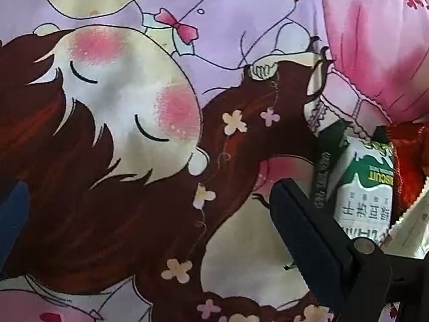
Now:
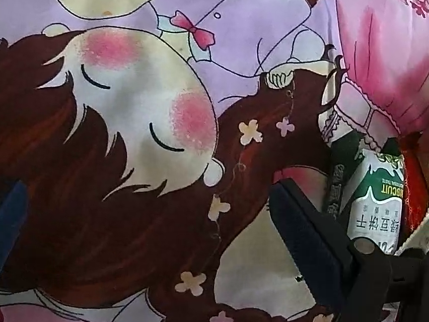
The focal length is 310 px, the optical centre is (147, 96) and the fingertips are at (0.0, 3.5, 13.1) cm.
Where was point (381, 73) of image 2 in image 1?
[369, 64]
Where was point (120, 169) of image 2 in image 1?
[107, 159]
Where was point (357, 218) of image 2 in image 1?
[343, 205]
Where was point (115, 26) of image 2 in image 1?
[102, 24]
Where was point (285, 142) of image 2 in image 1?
[270, 132]
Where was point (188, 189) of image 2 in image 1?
[172, 178]
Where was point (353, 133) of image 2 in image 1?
[340, 122]
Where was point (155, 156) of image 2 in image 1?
[141, 147]
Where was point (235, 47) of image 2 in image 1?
[219, 40]
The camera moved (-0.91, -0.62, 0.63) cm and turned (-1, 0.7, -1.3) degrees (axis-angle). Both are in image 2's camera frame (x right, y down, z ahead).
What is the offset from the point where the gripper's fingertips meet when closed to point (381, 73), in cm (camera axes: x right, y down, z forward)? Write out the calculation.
In image 1: (369, 64)
Lens distortion: too large to triangulate
Depth: about 16.7 cm
Right of the camera: about 16.0 cm
Down from the camera: about -1.5 cm
Offset = (right, down, depth) - fingertips = (16.0, -1.5, 16.7) - (0.0, 3.5, 13.1) = (16.0, -5.0, 3.6) cm
Is that point where the fingertips would close? no
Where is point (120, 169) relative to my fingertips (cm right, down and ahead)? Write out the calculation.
In image 1: (107, 159)
Lens distortion: small
Without the rotation = (107, 159) rotated by (1, -0.7, 1.3) degrees = (102, 153)
Parallax in x = 102 - 120 = -18 px
Pixels from centre = 102 - 147 = -45 px
Depth = (focal length * move right - pixels from centre * move ahead) / parallax = (310 * (-0.91) - (-45) * 0.63) / (-18) = (-282.1 - (-28.35)) / (-18) = -253.75 / (-18) = 14.1 cm
Right of the camera = (x - centre x) * depth / focal length = (120 - 147) * 14.1 / 310 = -1.2 cm
Down from the camera = (y - centre y) * depth / focal length = (169 - 96) * 14.1 / 310 = 3.3 cm
Offset = (right, down, depth) - fingertips = (-1.2, 3.3, 14.1) - (0.0, 3.5, 13.1) = (-1.2, -0.2, 1.0) cm
Is that point where the fingertips would close? maybe
